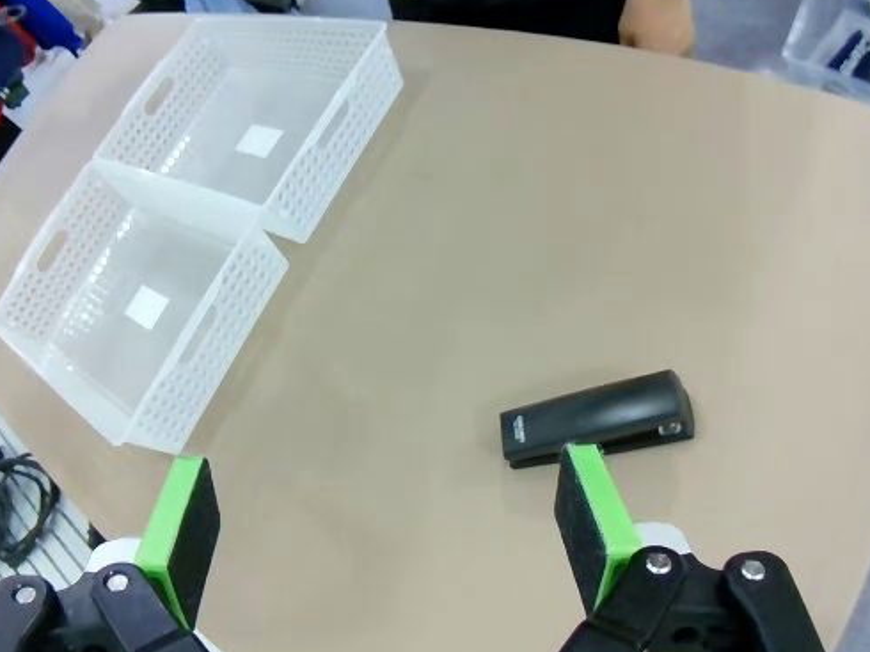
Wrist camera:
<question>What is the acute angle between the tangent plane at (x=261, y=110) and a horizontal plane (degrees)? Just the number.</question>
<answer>0</answer>
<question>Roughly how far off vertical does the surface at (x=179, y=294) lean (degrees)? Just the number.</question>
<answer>89</answer>
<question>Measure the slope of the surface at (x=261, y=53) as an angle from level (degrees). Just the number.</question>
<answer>79</answer>
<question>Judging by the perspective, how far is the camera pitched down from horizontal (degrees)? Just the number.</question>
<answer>59</answer>
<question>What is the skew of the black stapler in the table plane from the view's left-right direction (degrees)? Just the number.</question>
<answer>4</answer>
